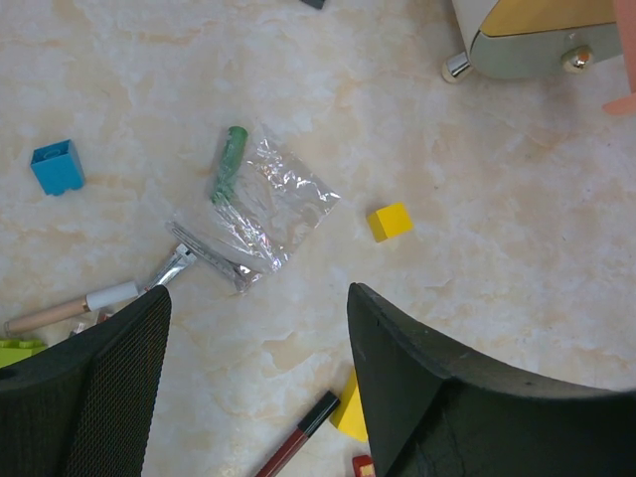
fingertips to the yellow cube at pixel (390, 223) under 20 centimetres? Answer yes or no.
No.
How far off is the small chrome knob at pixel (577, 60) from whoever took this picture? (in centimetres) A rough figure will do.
36 centimetres.
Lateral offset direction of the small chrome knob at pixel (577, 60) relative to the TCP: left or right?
Right.
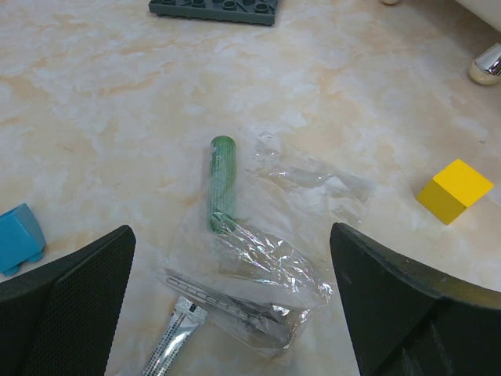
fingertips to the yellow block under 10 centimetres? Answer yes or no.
No.
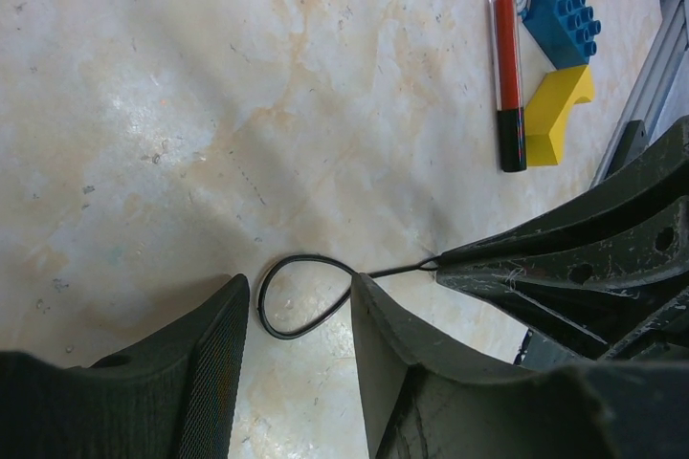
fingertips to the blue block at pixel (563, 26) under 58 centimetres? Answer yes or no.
Yes.
